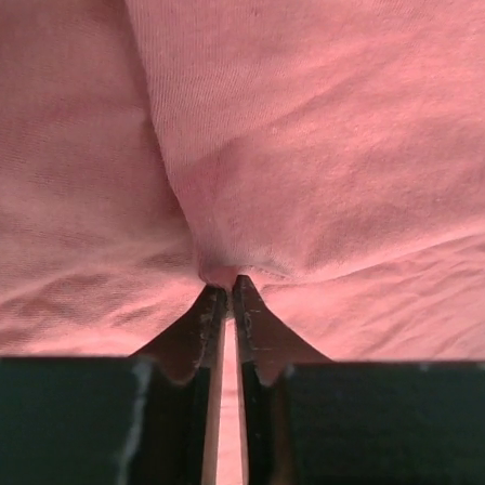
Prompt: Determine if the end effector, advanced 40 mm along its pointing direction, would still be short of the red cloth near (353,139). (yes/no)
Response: no

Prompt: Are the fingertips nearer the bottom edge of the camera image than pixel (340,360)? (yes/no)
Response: no

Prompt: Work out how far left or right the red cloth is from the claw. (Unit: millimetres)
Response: right: 39 mm

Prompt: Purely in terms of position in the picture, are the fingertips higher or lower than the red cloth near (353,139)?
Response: lower

